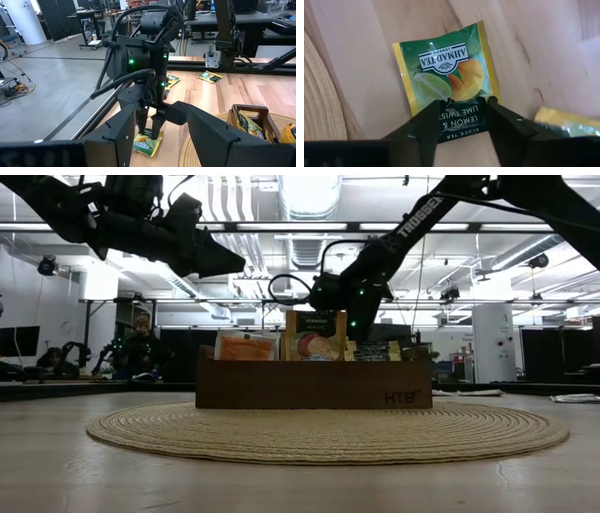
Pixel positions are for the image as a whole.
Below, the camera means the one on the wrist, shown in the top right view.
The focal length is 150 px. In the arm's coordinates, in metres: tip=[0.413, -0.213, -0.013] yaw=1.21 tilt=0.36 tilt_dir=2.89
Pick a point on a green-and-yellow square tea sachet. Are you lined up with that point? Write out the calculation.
Green-and-yellow square tea sachet: pixel (448, 88)
Where the gripper would land: (465, 107)
Error right in the image ~ -0.012 m
Error up in the image ~ 0.015 m
Image right, in the arm's axes = (cos(yaw), sin(yaw)) = (cos(1.21), sin(1.21)) = (0.353, 0.936)
Image up, in the arm's axes = (-sin(yaw), cos(yaw)) = (-0.936, 0.353)
Move = error right * image right + error up * image up = -0.012 * (0.353, 0.936) + 0.015 * (-0.936, 0.353) = (-0.018, -0.006) m
Goal = tip + move = (0.413, -0.213) + (-0.018, -0.006) = (0.395, -0.219) m
Length of the move = sqrt((-0.018)**2 + (-0.006)**2) = 0.019 m
Lined up (within 0.02 m)? 0.019 < 0.02, so yes
